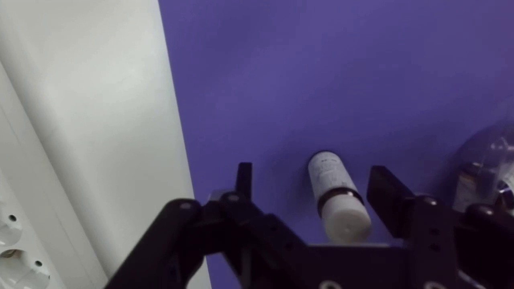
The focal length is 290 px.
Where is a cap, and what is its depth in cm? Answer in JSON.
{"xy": [347, 223], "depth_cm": 13.6}
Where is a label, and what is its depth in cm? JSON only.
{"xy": [330, 175], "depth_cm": 16.7}
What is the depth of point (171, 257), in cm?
8.7
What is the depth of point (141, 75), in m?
0.202
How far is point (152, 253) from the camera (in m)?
0.088
